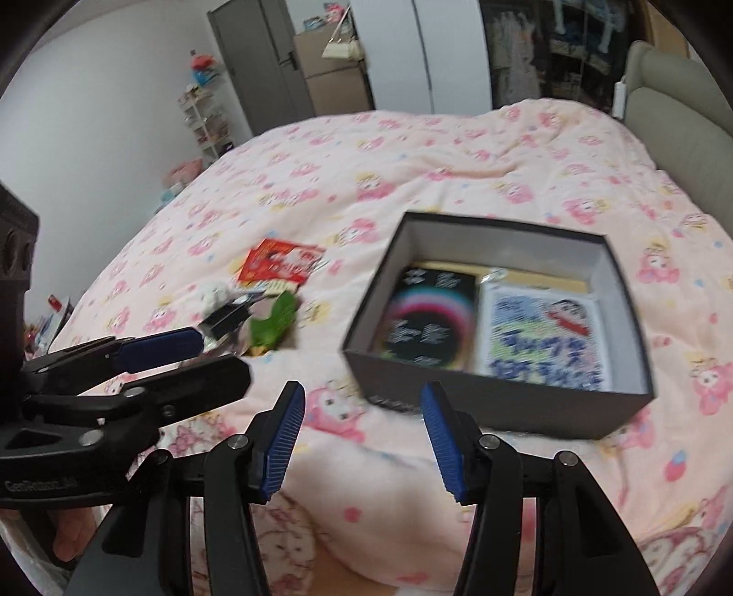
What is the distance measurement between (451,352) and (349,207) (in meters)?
0.393

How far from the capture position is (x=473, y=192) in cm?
52.0

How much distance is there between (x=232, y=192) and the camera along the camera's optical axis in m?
0.772

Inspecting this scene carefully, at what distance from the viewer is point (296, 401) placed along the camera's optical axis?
0.345 ft

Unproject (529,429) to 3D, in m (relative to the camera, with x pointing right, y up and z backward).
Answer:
(0.169, -0.118, -0.232)

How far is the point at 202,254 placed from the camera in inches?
21.57

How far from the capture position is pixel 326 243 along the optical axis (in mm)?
508

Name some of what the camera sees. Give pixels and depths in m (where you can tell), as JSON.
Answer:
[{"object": "dark box", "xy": [499, 407], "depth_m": 0.219}, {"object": "cartoon boy", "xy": [544, 334], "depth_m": 0.275}, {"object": "rainbow ring", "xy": [425, 316]}]

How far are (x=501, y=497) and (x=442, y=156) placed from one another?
764 mm

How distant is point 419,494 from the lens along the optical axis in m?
0.202

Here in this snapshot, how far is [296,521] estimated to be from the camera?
0.206 meters

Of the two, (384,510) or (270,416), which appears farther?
(384,510)

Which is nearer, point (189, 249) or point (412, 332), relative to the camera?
point (412, 332)

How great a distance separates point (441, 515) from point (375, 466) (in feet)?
0.254

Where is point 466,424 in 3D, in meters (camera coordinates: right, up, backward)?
(0.035, -0.038, -0.086)

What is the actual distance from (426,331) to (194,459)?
0.895ft

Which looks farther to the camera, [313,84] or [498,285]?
[313,84]

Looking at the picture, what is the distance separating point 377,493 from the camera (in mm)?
211
